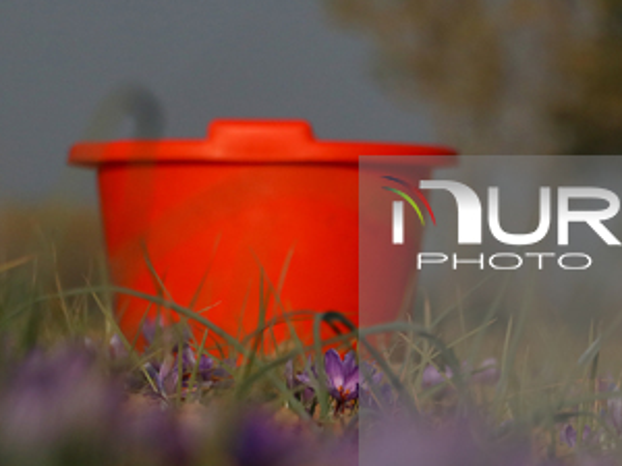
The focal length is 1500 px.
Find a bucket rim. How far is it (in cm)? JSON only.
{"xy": [253, 150], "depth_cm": 147.7}
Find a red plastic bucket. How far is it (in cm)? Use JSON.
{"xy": [253, 228], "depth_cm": 150.9}
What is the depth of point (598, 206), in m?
1.168
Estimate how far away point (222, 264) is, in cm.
151.6
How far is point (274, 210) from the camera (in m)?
1.505
